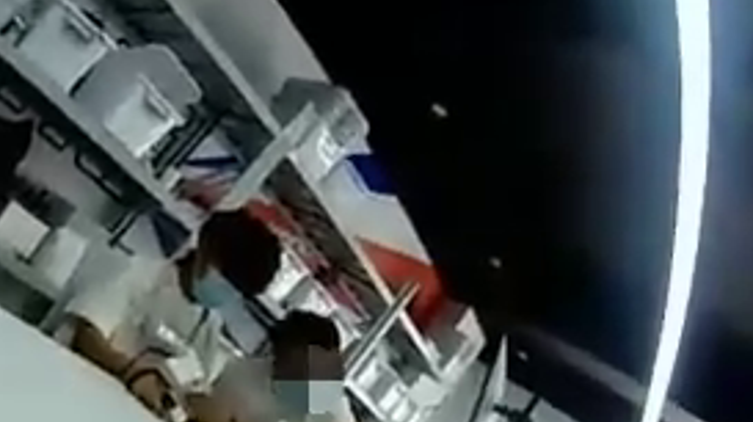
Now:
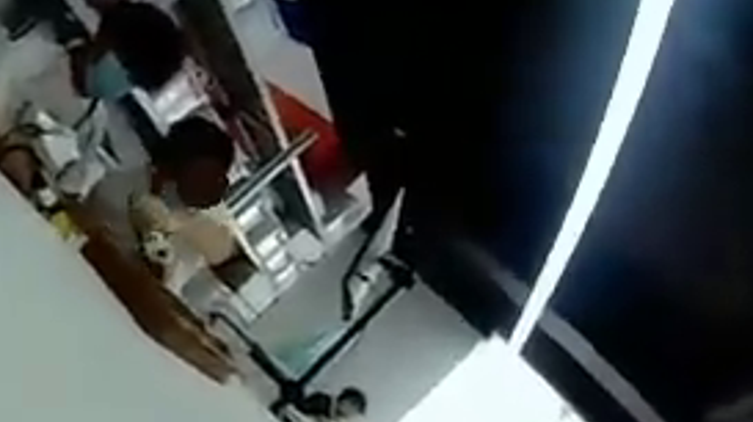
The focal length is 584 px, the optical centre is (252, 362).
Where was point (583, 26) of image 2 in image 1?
[637, 119]
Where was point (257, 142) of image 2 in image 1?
[363, 300]
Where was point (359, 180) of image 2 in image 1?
[467, 316]
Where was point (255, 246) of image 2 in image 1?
[377, 403]
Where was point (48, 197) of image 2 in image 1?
[179, 414]
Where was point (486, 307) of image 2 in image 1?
[609, 413]
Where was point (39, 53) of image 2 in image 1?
[149, 271]
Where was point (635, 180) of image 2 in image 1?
[721, 257]
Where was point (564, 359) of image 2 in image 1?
out of view
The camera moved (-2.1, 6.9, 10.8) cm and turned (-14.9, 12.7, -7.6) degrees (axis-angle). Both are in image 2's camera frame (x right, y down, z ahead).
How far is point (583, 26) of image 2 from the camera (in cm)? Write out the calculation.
Match in image 1: (637, 119)
Lens distortion: too large to triangulate
Estimated depth ~ 199.5 cm
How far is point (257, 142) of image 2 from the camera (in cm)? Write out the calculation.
Match in image 1: (363, 300)
Lens distortion: too large to triangulate
Estimated depth ~ 365.5 cm
